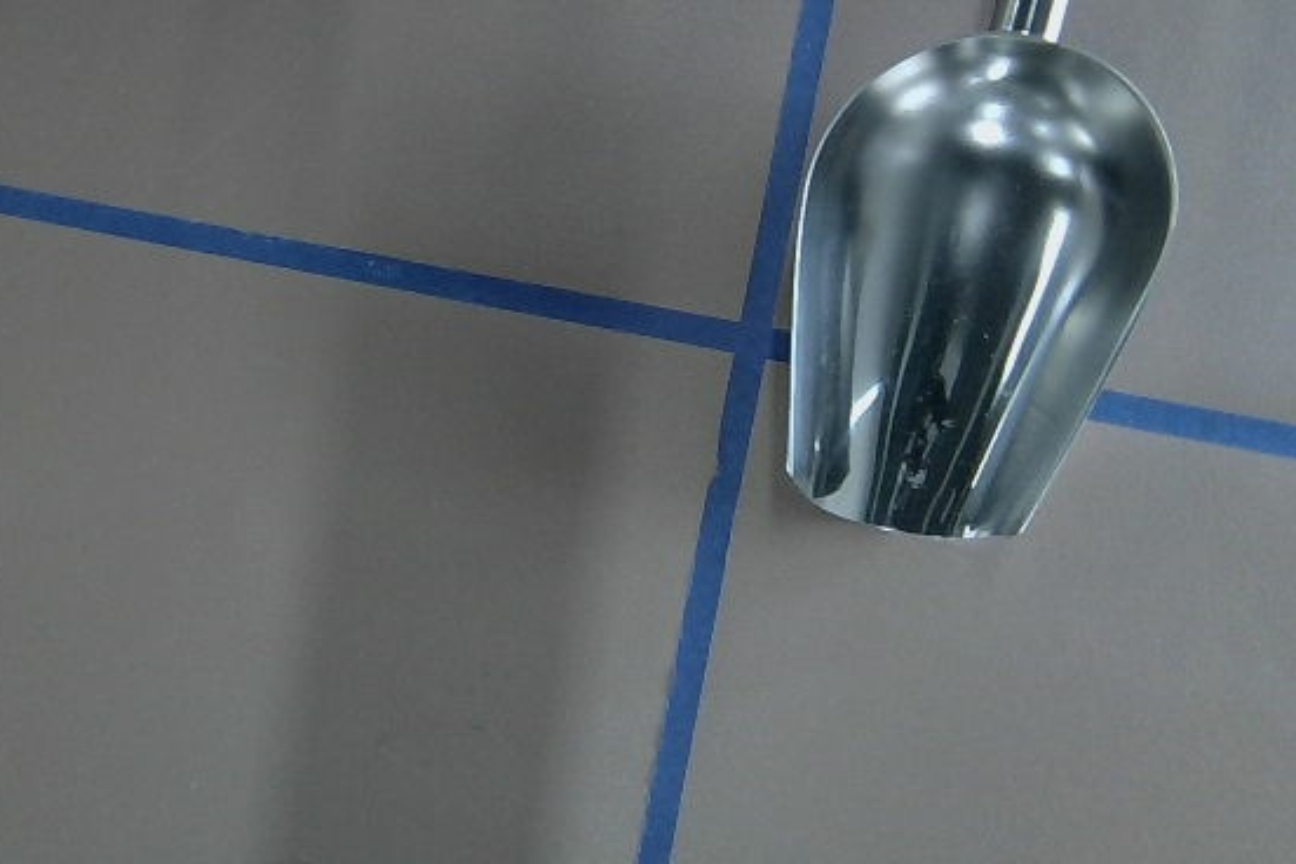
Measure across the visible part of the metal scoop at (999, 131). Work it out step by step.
Real size ≈ 8.5 cm
Endpoints: (875, 82), (1176, 202)
Size in the image = √((1176 − 875)² + (202 − 82)²) = 324 px
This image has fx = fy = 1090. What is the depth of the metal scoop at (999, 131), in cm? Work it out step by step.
Depth = focal length × real size ÷ size in the image = 1090 × 8.5 ÷ 324 = 28.6 cm
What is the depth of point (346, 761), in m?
0.354
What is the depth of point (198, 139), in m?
0.366
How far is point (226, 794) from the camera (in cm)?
35.8
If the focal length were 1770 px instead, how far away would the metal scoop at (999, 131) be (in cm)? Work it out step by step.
Depth = focal length × real size ÷ size in the image = 1770 × 8.5 ÷ 324 = 46.4 cm
